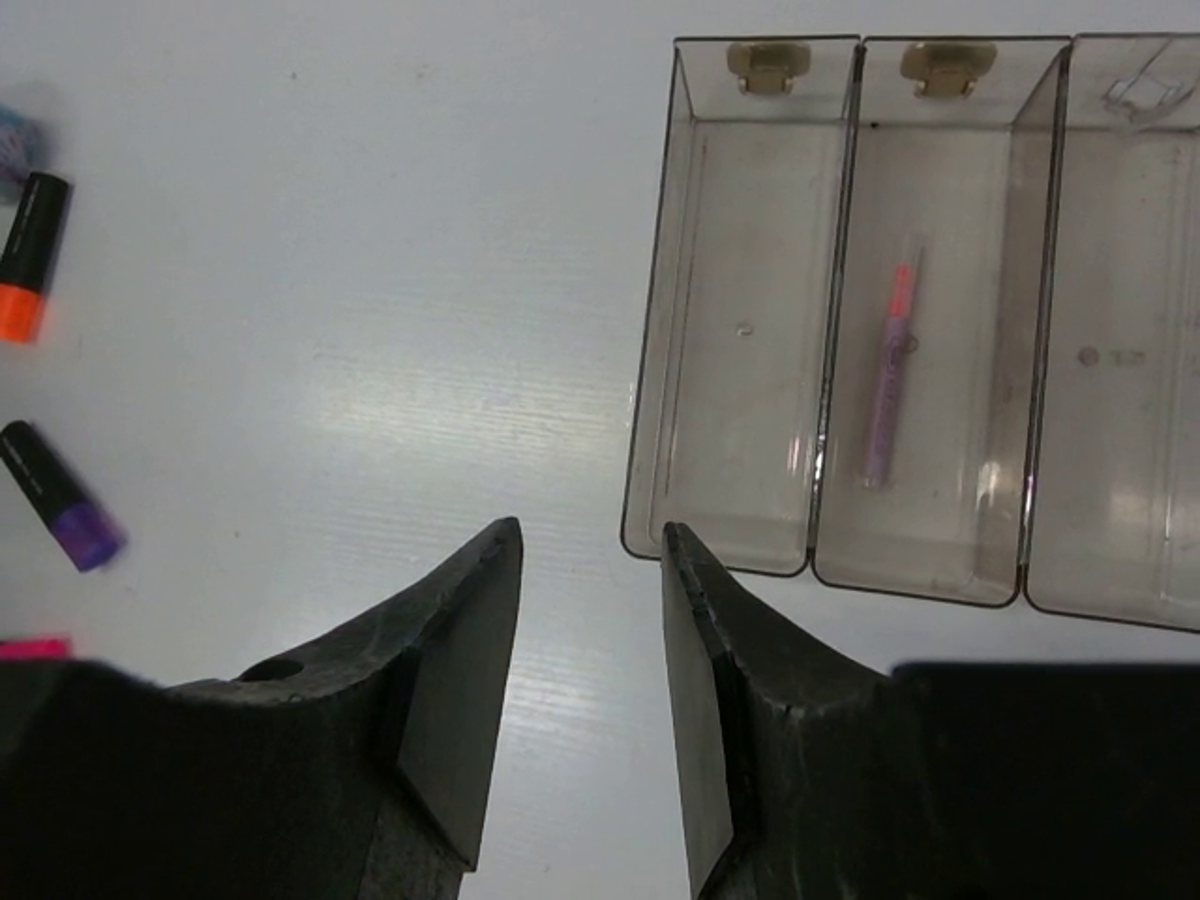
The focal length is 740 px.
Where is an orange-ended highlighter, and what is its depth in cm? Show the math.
Position in the image: (30, 244)
Edges: (7, 340), (46, 174)
Span in pixels = sqrt((46 - 7)^2 + (340 - 174)^2) = 171 px
True span ≈ 10.4 cm
Distance = focal length * true span / span in pixels = 740 * 10.4 / 171 = 45.0 cm
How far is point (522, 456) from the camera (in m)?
0.385
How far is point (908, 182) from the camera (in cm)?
35.8
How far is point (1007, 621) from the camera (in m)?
0.335
